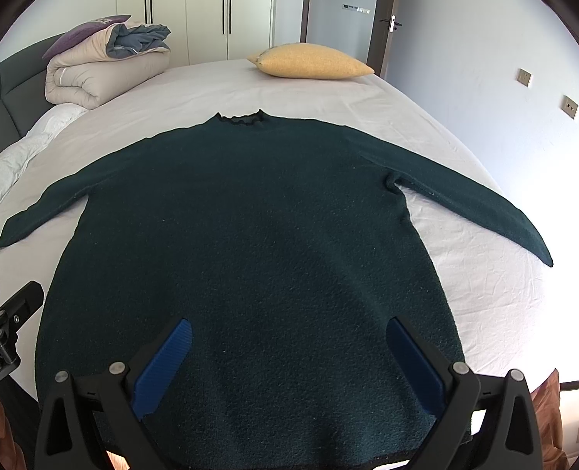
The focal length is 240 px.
Point to the dark green knitted sweater, then give the depth in cm.
(248, 243), 22.9 cm
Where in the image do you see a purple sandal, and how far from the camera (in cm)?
purple sandal not found
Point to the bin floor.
not in view
